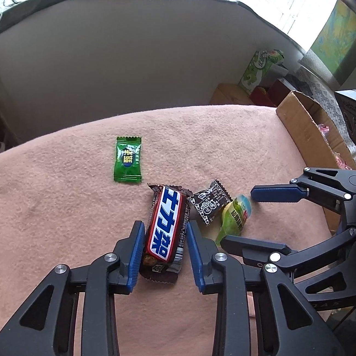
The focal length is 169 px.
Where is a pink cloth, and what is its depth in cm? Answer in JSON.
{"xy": [45, 214], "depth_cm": 11.9}
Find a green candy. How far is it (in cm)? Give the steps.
Location: (127, 160)
Edges: (115, 159), (140, 159)
Size in the image = 140 - 115 = 25 px
True size ≈ 2.2 cm
Distance = focal length × true size / size in the image = 169 × 2.2 / 25 = 14.9 cm
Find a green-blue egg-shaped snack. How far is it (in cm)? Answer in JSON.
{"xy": [236, 216], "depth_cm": 13.0}
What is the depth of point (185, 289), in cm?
11.7
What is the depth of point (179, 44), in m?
0.462
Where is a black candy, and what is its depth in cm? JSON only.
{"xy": [209, 204], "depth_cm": 13.6}
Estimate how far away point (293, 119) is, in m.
0.220
